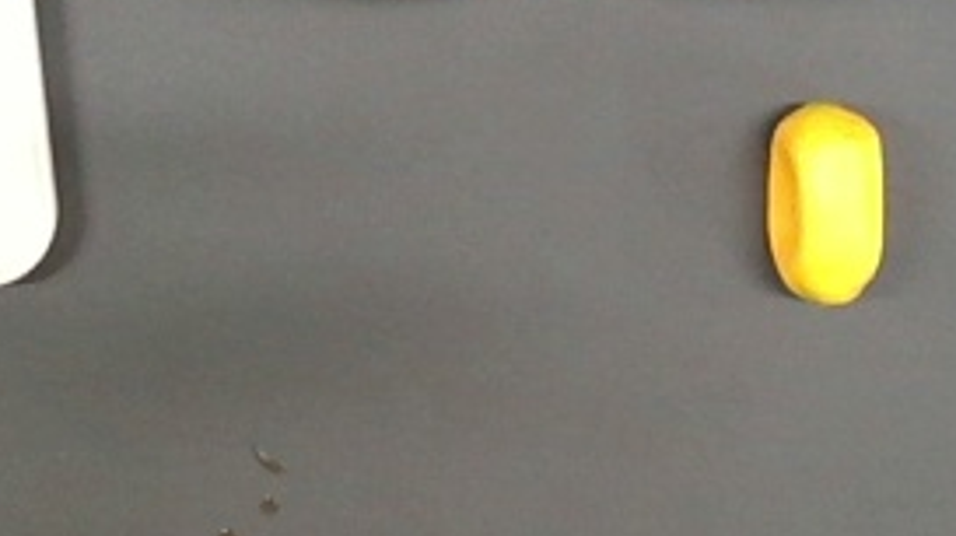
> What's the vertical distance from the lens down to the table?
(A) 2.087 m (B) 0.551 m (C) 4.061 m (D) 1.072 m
(B)
